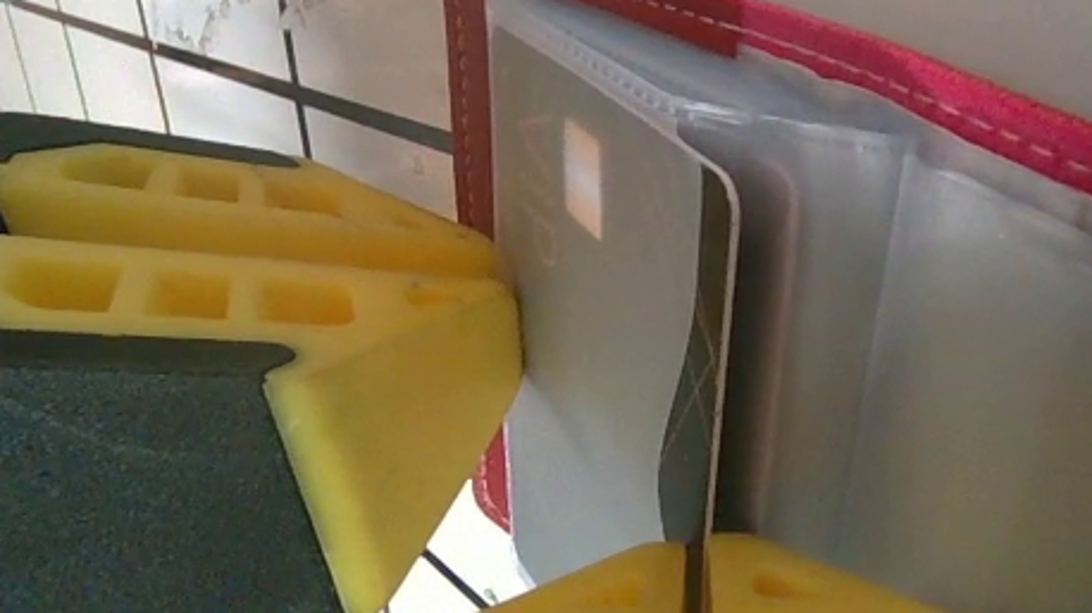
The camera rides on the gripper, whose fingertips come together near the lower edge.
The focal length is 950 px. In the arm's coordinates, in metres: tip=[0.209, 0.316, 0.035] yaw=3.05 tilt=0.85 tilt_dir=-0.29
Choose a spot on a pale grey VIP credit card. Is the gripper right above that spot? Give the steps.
Pale grey VIP credit card: pixel (630, 351)
Going straight down, the gripper lands at: (764, 546)
Gap right in the image ≈ -0.018 m
Gap up in the image ≈ 0.017 m
Image right, in the arm's axes = (cos(yaw), sin(yaw)) = (cos(3.05), sin(3.05)) = (-0.996, 0.091)
Image up, in the arm's axes = (-sin(yaw), cos(yaw)) = (-0.091, -0.996)
Move = gap right × image right + gap up × image up = -0.018 × (-0.996, 0.091) + 0.017 × (-0.091, -0.996) = (0.016, -0.019) m
Goal = tip + move = (0.209, 0.316) + (0.016, -0.019) = (0.225, 0.297) m
Distance to move = √(0.016² + (-0.019)²) = 0.025 m
Lined up (within 0.02 m)? 0.025 ≥ 0.02, so no
